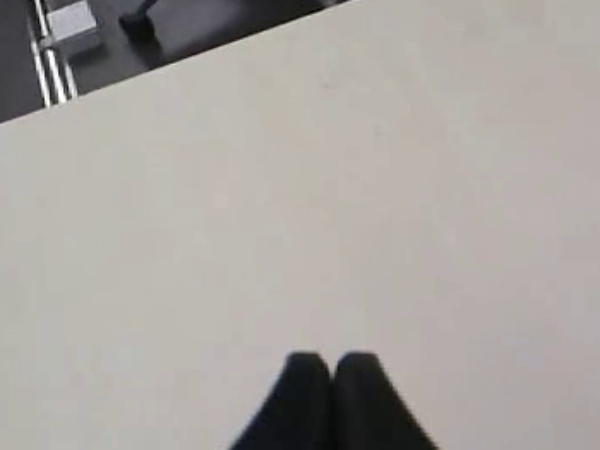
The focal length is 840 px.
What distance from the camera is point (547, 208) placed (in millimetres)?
484

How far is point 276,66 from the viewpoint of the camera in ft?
1.882

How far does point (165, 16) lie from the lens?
62.06 inches

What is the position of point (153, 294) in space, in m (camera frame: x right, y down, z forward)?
(-0.084, 0.040, 0.488)

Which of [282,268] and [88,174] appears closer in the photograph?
[282,268]

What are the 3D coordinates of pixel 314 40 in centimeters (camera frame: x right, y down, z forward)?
(1.0, -12.8, 58.3)

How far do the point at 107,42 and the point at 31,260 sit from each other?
1126mm

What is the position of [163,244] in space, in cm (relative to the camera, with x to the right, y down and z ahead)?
(-8.1, 1.2, 50.5)

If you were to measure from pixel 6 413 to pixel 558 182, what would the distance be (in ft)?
1.096

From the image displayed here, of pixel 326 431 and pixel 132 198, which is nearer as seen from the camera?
pixel 326 431

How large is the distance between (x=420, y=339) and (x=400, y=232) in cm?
6.8

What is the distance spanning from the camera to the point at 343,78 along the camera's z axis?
560mm

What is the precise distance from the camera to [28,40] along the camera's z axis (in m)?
1.617

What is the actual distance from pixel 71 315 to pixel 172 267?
2.47 inches

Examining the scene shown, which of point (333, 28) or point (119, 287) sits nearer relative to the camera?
point (119, 287)

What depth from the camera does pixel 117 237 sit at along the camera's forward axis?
1.683 ft

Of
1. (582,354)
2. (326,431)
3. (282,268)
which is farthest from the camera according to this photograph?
(282,268)

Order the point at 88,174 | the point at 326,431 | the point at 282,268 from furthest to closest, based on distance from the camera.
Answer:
the point at 88,174 → the point at 282,268 → the point at 326,431

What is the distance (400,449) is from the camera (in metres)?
0.089

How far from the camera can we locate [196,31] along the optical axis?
154.2 centimetres

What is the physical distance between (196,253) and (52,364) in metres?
0.100

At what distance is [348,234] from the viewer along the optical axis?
49.2cm

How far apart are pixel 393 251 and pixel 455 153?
0.078 m
